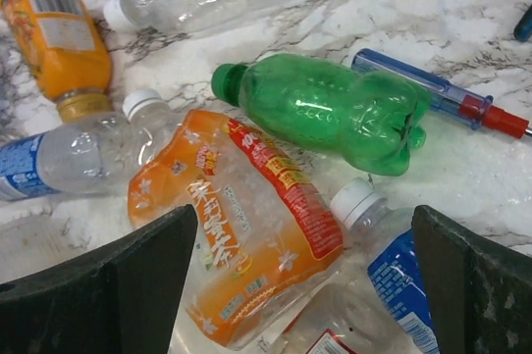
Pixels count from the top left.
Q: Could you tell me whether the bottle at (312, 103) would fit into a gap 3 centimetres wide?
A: no
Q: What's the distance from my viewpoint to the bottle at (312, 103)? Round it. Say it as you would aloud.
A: twenty-three centimetres
